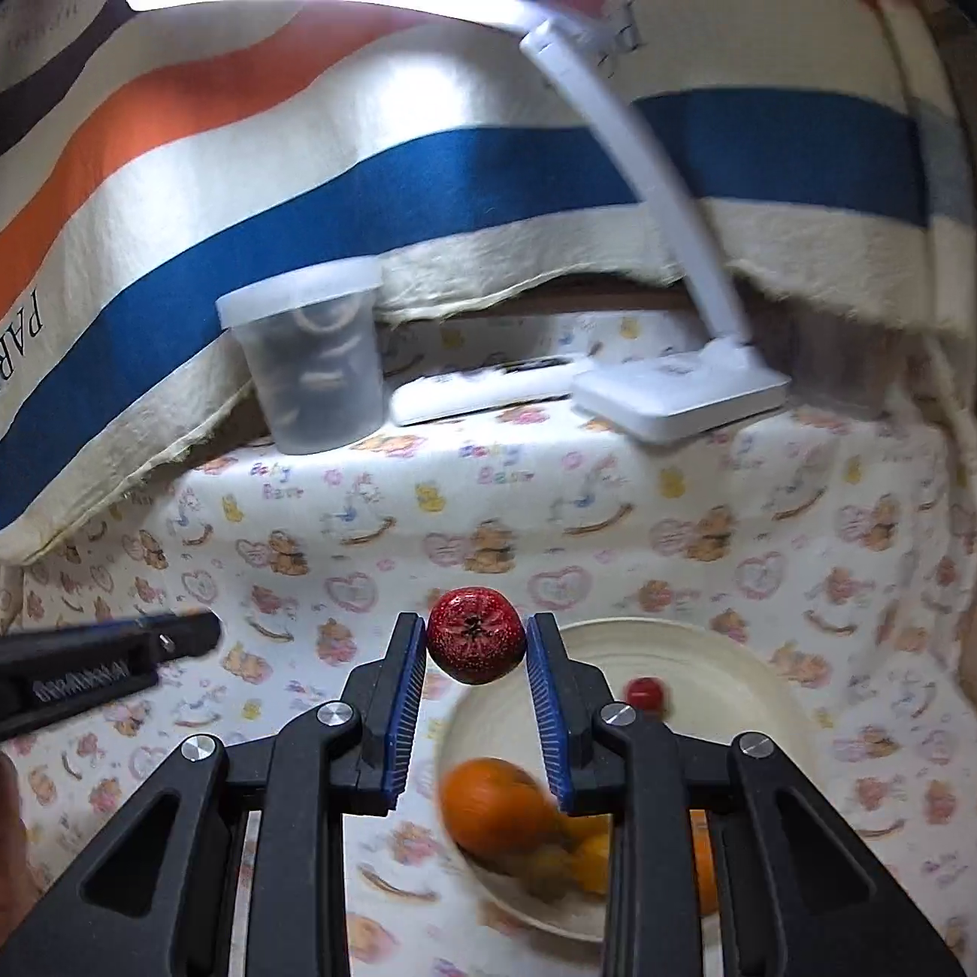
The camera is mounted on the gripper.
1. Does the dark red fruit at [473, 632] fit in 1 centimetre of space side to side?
no
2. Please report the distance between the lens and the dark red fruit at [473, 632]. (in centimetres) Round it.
roughly 12 centimetres
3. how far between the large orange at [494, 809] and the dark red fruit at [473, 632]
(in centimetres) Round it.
roughly 10 centimetres
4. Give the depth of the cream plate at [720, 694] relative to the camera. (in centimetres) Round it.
roughly 22 centimetres
